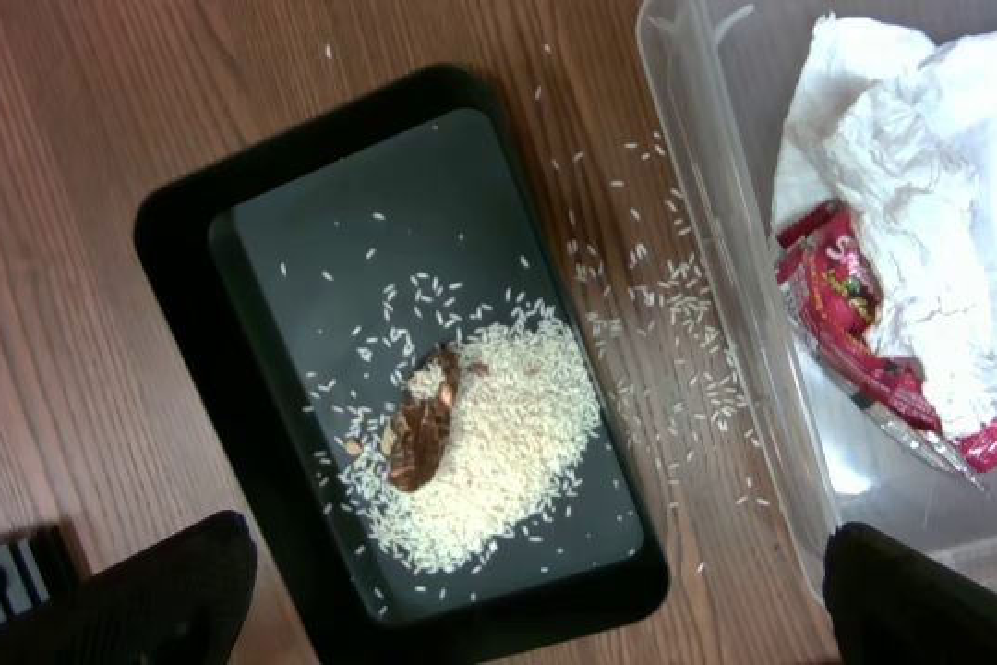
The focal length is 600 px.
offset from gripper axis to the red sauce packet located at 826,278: Right by 0.124 m, down by 0.021 m
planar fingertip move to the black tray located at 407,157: Left by 0.068 m, up by 0.021 m
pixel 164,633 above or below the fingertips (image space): Below
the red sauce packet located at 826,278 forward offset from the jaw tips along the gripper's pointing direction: 0.176 m
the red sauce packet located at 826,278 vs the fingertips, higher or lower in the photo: Higher
